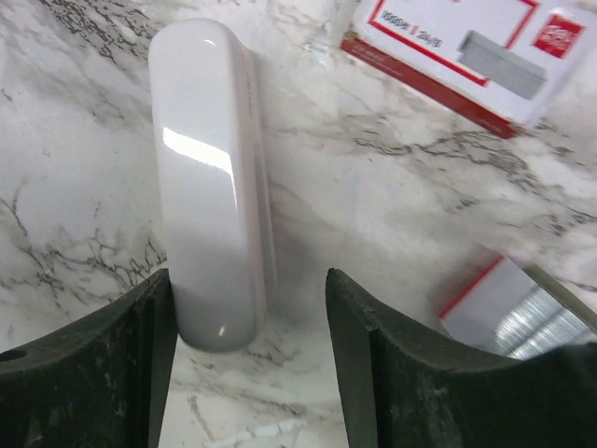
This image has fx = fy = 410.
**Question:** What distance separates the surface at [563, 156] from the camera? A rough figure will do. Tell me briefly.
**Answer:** 15 cm from the camera.

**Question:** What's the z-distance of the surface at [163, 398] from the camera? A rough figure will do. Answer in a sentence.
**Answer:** The surface at [163, 398] sits about 12 cm away.

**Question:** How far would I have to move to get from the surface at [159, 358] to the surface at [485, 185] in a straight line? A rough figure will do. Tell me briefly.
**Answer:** 13 cm

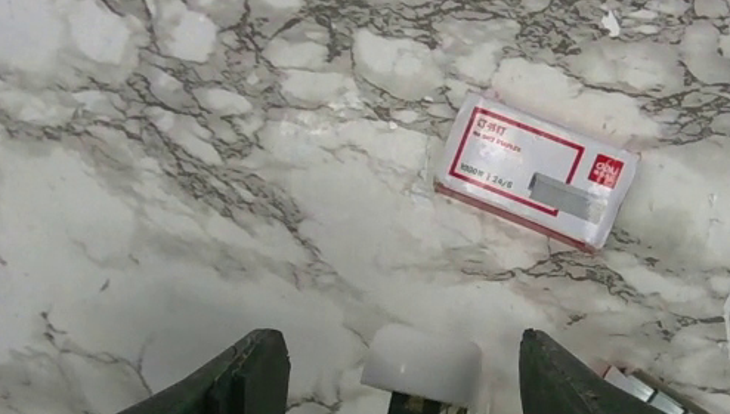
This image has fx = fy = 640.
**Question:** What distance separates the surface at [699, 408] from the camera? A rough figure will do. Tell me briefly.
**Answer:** 23 cm from the camera.

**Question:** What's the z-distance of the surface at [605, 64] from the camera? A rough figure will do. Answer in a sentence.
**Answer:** The surface at [605, 64] sits about 24 cm away.

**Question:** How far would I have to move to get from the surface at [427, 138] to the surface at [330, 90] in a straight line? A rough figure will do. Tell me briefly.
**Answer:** 5 cm

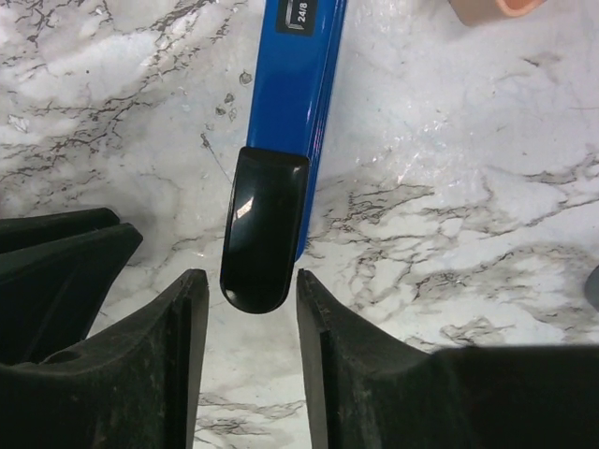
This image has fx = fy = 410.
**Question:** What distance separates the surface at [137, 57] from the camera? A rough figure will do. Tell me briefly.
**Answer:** 18 cm from the camera.

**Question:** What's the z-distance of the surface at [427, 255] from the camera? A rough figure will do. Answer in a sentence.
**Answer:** The surface at [427, 255] sits about 21 cm away.

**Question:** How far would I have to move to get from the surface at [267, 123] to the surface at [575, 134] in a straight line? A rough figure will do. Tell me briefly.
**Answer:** 14 cm

